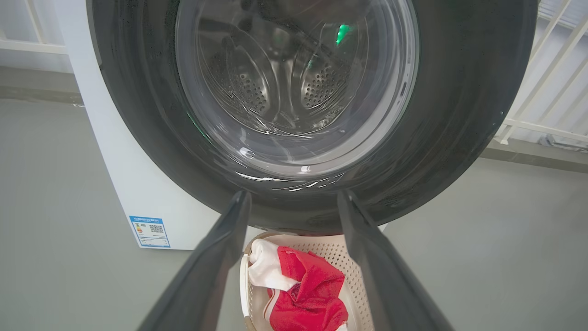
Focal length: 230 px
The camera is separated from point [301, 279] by 454 mm.
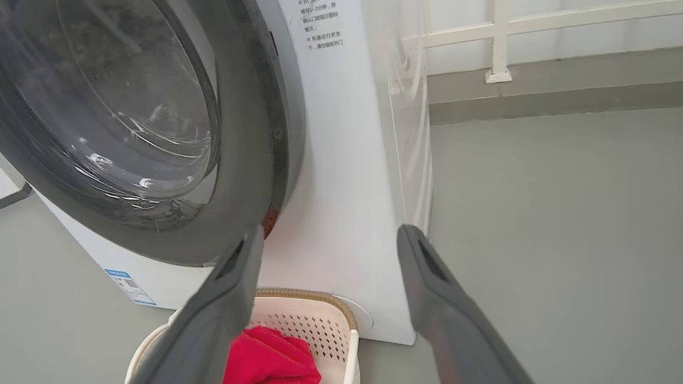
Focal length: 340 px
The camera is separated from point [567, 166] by 870 mm.
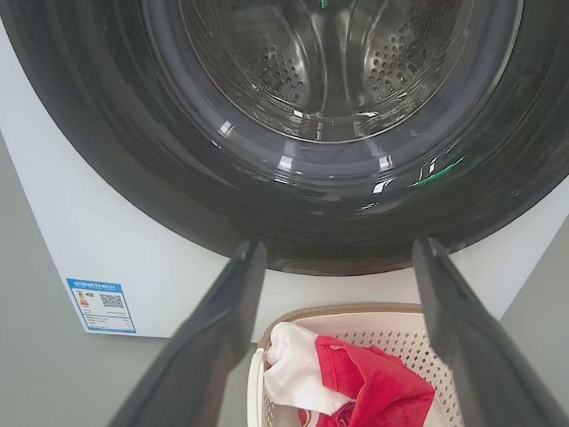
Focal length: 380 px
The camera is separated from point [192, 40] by 365 mm.
